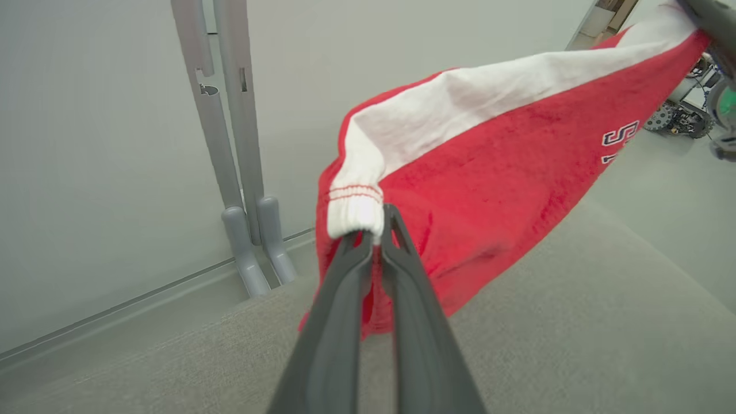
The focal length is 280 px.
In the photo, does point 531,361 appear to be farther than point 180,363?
Yes

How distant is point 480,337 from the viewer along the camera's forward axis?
0.323m

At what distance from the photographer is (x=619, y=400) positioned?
0.296 meters

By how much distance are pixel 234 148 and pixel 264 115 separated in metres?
0.075

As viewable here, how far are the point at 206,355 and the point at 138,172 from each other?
0.288 meters

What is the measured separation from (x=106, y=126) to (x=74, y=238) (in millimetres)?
200

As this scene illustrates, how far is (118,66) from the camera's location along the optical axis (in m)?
0.306

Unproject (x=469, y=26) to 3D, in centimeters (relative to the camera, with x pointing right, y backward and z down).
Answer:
(20.1, -55.1, -34.2)

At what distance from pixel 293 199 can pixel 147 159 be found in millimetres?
273

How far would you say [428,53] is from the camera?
541 millimetres

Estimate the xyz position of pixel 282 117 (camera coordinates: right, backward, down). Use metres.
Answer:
(-0.142, -0.466, -0.134)

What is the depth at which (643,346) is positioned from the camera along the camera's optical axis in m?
0.356

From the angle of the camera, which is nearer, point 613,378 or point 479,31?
point 613,378

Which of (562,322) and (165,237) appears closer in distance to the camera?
(562,322)

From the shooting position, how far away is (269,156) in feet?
1.655

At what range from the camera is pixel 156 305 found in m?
0.573

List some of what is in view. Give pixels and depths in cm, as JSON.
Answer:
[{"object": "pale wall", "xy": [104, 144], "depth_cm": 34.8}]

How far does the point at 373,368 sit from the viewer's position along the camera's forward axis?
254mm
